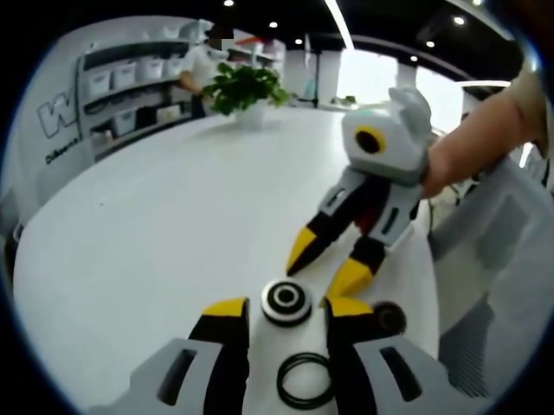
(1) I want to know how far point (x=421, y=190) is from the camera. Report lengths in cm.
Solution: 12.7 centimeters
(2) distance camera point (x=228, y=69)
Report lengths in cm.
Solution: 57.4 centimeters
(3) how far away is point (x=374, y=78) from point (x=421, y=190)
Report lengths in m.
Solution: 5.352 meters
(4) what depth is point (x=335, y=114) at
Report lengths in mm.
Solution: 1362 millimeters
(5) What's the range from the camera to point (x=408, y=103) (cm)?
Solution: 9.9 centimeters
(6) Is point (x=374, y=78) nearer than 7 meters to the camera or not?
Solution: Yes
